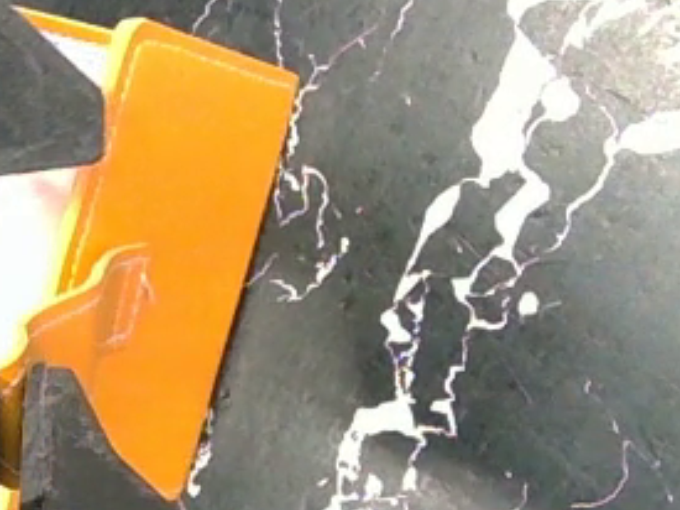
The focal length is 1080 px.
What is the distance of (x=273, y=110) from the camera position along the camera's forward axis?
0.237m

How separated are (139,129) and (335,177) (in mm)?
65

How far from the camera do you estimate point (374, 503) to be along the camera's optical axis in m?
0.255

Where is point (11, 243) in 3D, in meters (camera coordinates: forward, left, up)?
(0.214, 0.067, 0.002)

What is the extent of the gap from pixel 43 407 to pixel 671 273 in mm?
157

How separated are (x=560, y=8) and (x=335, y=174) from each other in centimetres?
5.8

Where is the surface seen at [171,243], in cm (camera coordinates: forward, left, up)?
(22.3, 3.5, 0.2)

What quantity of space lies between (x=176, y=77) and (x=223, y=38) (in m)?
0.058

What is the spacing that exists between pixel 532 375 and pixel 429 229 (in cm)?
3.8

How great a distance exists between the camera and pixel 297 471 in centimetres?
25.9

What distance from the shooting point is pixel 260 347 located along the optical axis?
0.260m

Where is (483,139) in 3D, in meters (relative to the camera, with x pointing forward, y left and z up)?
(0.247, -0.029, 0.025)

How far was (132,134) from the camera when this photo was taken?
0.198 m

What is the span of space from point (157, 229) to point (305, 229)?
4.8cm

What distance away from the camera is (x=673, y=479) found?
0.793ft

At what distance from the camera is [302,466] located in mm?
258

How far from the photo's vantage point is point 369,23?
0.251 m

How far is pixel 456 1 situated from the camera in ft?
0.808
